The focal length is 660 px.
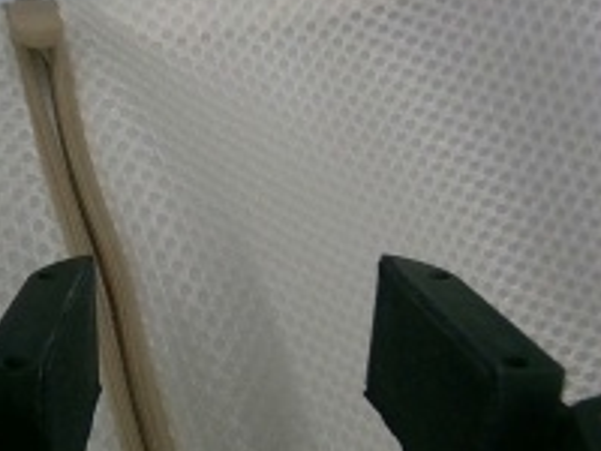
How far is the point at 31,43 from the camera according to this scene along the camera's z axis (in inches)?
5.72

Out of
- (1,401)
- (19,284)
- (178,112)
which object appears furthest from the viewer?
(178,112)

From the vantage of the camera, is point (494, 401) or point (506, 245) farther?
point (506, 245)

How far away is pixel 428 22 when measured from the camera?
175 mm

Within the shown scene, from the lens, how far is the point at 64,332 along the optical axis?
7.8 centimetres

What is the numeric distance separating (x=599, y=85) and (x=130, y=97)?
4.47 inches

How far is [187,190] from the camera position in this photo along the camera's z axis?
15.2cm

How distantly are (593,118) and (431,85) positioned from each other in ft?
0.129

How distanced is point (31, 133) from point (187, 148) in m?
0.037

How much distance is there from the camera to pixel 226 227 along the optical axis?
153 mm

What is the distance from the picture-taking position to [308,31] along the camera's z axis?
17.0 centimetres

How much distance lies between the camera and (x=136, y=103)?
0.154 metres

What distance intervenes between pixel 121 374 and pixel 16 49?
80mm

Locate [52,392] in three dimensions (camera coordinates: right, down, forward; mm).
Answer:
(-28, 19, 71)

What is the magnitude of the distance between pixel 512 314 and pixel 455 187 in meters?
0.034

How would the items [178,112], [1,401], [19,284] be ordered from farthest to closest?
[178,112] > [19,284] > [1,401]

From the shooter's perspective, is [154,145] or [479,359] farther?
[154,145]

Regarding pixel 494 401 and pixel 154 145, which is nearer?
pixel 494 401

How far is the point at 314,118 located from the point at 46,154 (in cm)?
6.6

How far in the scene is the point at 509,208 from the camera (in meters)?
0.174

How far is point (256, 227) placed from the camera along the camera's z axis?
156mm

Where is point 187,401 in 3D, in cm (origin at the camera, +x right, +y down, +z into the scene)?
(-2.5, 3.9, 14.1)

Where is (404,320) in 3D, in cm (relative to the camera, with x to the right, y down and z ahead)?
(1.4, 1.3, 9.4)
